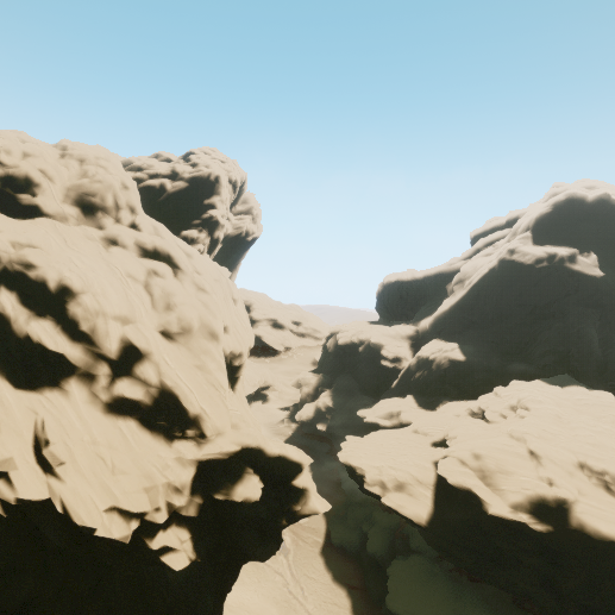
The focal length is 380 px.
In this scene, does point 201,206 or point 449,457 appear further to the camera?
point 201,206

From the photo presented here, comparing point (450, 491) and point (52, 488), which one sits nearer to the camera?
point (52, 488)

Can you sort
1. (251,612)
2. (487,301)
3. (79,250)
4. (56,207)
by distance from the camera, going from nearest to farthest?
(79,250) → (56,207) → (251,612) → (487,301)

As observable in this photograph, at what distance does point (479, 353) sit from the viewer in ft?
191

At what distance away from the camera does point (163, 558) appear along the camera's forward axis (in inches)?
779

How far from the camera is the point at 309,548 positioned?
4714cm

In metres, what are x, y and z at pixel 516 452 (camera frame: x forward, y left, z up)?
(33.58, -17.69, -12.26)

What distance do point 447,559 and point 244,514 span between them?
23173mm

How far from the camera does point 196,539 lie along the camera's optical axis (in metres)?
21.6

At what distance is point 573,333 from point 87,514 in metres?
60.3

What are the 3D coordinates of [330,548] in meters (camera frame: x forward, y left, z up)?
(47.24, -2.60, -29.07)

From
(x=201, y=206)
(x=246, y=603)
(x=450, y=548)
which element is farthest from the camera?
(x=201, y=206)

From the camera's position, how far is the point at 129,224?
111 feet

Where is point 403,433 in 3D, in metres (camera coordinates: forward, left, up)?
(45.19, -11.05, -14.53)

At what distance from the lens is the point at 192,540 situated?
837 inches

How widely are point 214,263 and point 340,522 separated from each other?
36.8 metres

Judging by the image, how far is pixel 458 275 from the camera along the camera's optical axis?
7445 cm

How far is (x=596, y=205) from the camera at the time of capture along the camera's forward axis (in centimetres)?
6845

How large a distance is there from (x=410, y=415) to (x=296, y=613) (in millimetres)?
25404

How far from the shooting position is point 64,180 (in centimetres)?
3234

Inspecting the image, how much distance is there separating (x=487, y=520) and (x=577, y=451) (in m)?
10.1

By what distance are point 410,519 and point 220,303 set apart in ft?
78.0

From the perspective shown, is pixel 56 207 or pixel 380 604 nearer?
pixel 56 207
